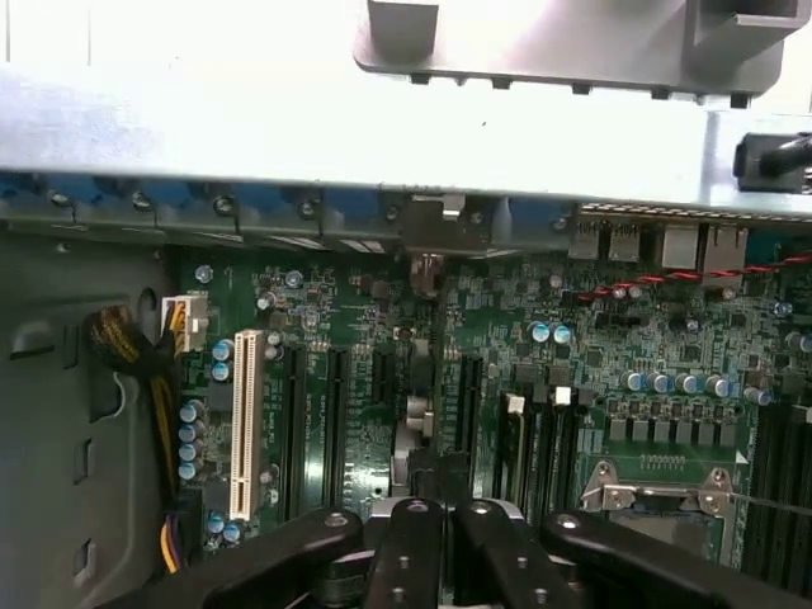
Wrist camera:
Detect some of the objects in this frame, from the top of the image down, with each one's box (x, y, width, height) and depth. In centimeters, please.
- gray plastic part: [354, 0, 458, 95]; 23.1 cm
- gray plastic part: [0, 232, 165, 377]; 17.6 cm
- green circuit board: [180, 250, 605, 287]; 22.7 cm
- black cable bundle: [85, 306, 94, 200]; 16.5 cm

